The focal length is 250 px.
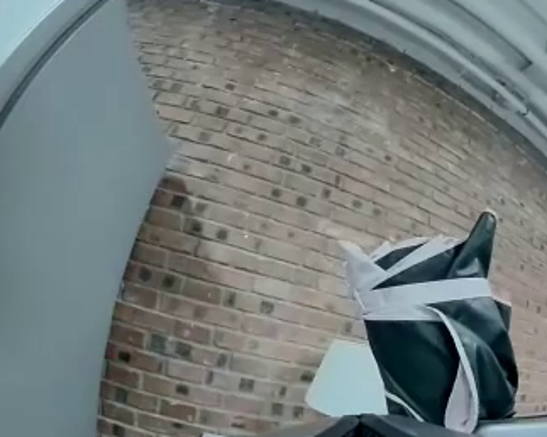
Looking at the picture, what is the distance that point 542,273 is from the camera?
0.849 metres

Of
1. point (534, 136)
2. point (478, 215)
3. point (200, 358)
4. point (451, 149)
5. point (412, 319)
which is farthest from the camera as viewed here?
point (534, 136)

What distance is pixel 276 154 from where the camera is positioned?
0.895 metres

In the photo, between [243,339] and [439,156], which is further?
[439,156]

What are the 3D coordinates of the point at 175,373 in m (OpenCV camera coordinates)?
(-0.301, 0.408, 0.646)

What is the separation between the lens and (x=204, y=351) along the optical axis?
0.672 metres

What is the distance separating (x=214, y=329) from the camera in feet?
2.281

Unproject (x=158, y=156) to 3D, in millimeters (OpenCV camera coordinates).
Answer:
(-305, -170, 716)

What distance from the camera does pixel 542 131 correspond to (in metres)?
1.021

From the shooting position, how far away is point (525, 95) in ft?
3.183

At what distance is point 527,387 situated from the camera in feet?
2.084

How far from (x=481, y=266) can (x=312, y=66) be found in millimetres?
1164

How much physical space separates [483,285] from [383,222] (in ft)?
2.639

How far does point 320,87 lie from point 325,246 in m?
0.650

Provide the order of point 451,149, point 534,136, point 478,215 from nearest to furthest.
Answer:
point 478,215, point 451,149, point 534,136

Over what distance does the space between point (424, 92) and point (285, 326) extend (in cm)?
122.1

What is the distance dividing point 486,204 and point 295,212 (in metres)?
0.884

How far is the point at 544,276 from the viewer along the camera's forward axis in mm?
843

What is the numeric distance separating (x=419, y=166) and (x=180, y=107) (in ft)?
2.961

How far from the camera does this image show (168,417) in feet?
1.964

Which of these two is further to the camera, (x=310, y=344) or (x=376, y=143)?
(x=376, y=143)

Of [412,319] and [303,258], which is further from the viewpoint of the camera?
[303,258]

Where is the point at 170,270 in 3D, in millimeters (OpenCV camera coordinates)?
(-301, 136, 748)
